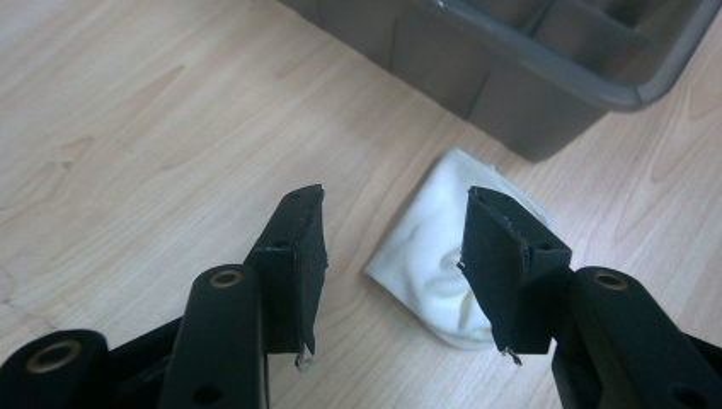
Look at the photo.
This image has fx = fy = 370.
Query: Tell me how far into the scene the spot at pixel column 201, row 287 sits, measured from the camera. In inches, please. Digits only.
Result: 2.7
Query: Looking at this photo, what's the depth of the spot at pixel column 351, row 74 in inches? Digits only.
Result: 9.7
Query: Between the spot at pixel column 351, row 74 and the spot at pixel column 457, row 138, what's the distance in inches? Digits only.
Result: 3.2
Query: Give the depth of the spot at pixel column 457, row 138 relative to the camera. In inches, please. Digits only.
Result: 9.1
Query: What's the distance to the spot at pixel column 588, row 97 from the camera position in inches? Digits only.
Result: 6.0
